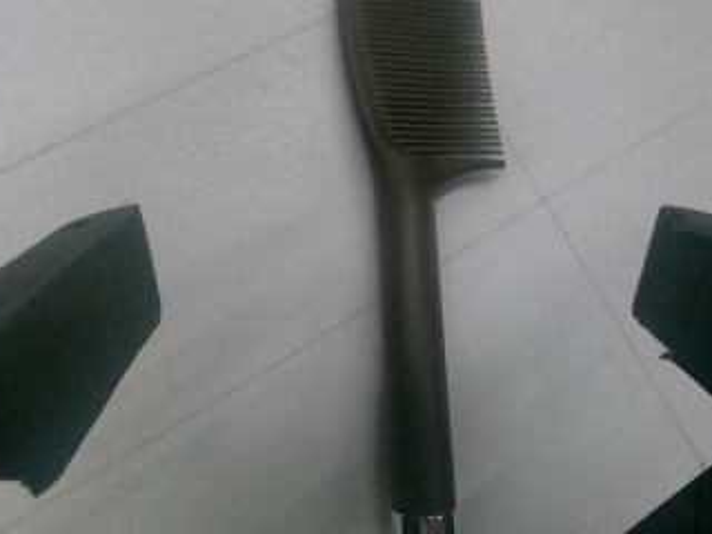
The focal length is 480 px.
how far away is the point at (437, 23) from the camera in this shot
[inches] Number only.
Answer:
6.6
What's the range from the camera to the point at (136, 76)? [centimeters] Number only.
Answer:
15.7
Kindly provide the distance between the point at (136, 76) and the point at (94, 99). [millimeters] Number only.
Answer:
15
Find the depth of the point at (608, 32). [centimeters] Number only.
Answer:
17.7
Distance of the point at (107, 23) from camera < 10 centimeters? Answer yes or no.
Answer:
no
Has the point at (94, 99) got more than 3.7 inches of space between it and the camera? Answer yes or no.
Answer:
yes
